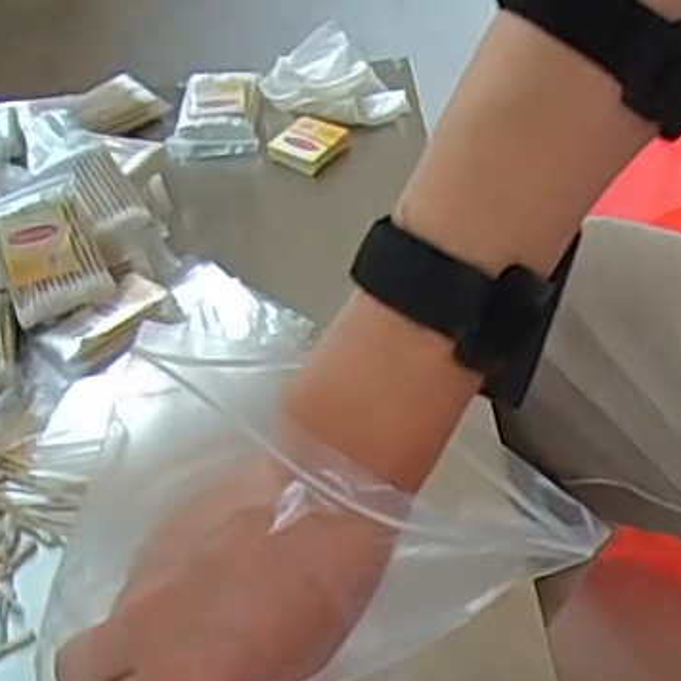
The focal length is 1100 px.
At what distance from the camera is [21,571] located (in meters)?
0.538

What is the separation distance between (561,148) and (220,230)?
449mm

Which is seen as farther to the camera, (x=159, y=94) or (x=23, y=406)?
(x=159, y=94)

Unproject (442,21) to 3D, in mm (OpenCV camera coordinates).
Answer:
(186, -573, 1968)

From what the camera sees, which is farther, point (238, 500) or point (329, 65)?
point (329, 65)

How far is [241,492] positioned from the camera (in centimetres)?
36.4

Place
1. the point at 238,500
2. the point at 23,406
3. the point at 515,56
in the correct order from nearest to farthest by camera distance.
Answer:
the point at 515,56 → the point at 238,500 → the point at 23,406

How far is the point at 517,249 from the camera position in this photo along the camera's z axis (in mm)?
328

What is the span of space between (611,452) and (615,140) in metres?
0.285

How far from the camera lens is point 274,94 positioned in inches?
31.54

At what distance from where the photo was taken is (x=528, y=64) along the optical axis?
0.318m

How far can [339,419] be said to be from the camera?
0.340m

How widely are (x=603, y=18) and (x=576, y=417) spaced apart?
1.013 feet

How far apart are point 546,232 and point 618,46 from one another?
0.187ft

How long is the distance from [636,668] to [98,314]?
1.878 ft

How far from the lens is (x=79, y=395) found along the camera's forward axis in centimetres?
58.9

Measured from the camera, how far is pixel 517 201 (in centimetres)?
32.4

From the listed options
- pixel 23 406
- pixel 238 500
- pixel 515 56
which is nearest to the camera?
pixel 515 56

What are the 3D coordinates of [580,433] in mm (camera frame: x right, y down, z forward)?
(129, 49, 581)

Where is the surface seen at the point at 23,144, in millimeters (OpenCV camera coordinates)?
(-225, -140, 791)

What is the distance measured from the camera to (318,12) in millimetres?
2017

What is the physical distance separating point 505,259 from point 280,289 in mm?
428
